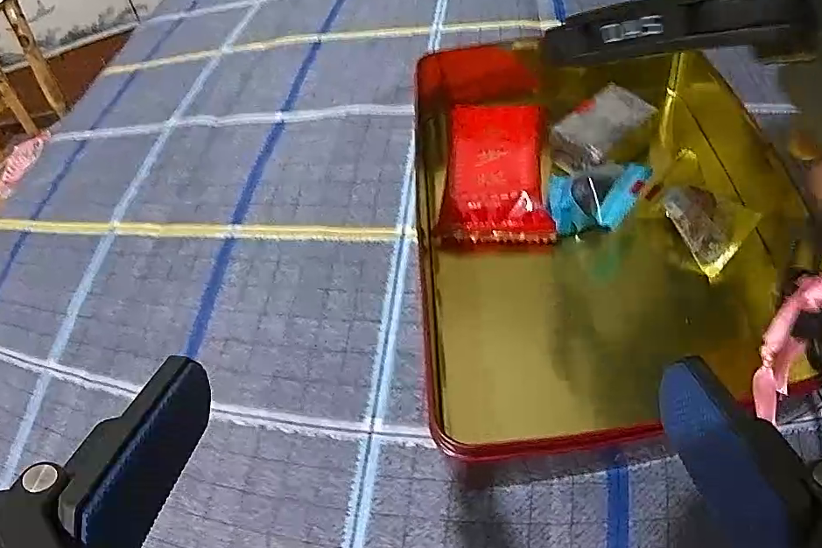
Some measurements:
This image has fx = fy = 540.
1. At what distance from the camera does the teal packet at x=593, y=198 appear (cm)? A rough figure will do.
About 25 cm from the camera.
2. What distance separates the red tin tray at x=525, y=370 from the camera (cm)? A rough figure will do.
Estimated at 23 cm.
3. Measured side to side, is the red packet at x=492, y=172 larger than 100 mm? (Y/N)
N
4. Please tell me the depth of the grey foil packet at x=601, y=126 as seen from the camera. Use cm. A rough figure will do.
It's about 28 cm away.
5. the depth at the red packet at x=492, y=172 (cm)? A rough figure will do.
I'd estimate 29 cm.
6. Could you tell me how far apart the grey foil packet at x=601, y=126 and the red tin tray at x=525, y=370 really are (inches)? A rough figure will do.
Estimated: 5 in.
